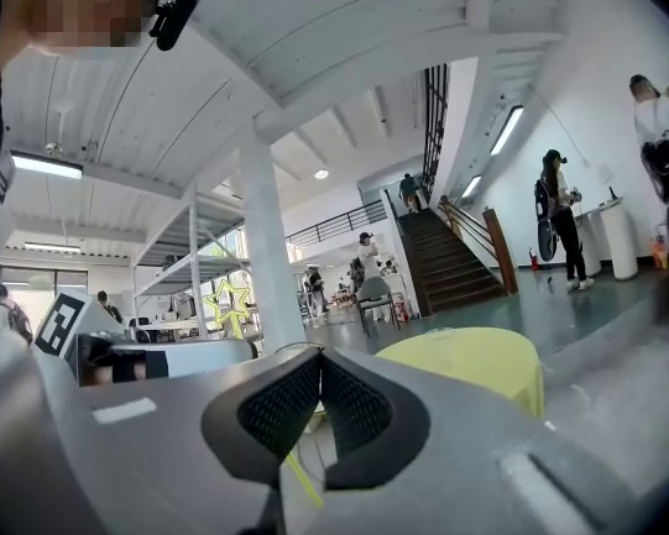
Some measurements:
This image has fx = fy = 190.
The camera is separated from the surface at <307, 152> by 643 centimetres.
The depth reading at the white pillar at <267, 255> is 131 centimetres.
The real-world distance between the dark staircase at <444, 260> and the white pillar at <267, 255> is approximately 347 centimetres.
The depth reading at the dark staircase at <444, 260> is 350 centimetres.
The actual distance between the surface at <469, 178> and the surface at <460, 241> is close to 178 centimetres.
